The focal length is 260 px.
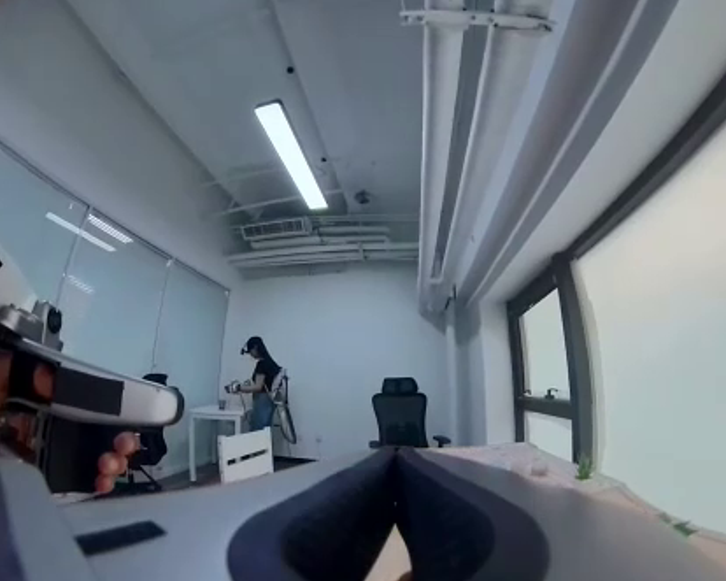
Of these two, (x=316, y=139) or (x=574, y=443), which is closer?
(x=574, y=443)

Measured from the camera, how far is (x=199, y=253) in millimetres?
3187

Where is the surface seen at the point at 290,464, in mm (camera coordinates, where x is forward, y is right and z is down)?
(2966, -1000, 2198)

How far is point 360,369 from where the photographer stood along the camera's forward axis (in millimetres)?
3260

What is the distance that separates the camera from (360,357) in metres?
3.313

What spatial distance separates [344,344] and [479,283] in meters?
1.903

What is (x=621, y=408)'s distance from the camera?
78.0 centimetres

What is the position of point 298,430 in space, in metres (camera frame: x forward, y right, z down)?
(3.149, -0.876, 1.801)

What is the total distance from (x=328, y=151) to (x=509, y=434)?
3202 mm

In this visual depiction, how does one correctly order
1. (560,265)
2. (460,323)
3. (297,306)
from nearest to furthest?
(560,265) < (460,323) < (297,306)

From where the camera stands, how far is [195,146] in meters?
2.626

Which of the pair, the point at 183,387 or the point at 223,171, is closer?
the point at 183,387

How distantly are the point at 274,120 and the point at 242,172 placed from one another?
1.478 metres

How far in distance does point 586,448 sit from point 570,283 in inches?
35.85

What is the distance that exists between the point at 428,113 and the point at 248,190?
119.55 inches

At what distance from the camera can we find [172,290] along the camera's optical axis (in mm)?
2773

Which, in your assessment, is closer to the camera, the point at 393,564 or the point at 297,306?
the point at 393,564

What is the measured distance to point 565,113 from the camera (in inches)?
28.96

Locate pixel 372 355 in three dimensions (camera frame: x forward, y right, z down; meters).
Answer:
(3.291, 0.114, 0.825)

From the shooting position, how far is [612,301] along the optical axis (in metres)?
0.915

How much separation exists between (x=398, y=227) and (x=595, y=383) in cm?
288.3

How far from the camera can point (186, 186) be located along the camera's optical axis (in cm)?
291.7

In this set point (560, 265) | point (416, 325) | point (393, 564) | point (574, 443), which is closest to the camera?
point (393, 564)
